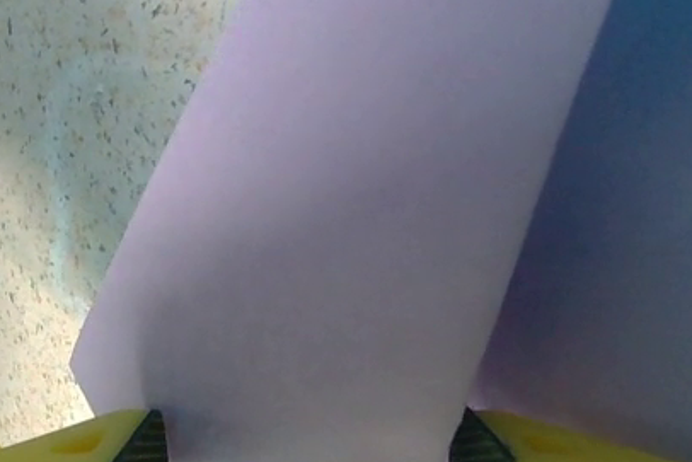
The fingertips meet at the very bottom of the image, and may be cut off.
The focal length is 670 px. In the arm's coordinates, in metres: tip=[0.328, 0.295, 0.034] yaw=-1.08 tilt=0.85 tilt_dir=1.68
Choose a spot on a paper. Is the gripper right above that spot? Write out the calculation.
Paper: at (302, 290)
Spot straight below the gripper: (309, 442)
Offset right in the picture ≈ 0.004 m
Offset up in the picture ≈ 0.024 m
Picture right, in the arm's axes = (cos(yaw), sin(yaw)) = (cos(-1.08), sin(-1.08)) = (0.471, -0.882)
Picture up, in the arm's axes = (-sin(yaw), cos(yaw)) = (0.882, 0.471)
Move = offset right × picture right + offset up × picture up = 0.004 × (0.471, -0.882) + 0.024 × (0.882, 0.471) = (0.023, 0.008) m
Goal = tip + move = (0.328, 0.295) + (0.023, 0.008) = (0.351, 0.303) m
Distance to move = √(0.023² + 0.008²) = 0.024 m
Lined up (within 0.02 m)? 0.024 ≥ 0.02, so no
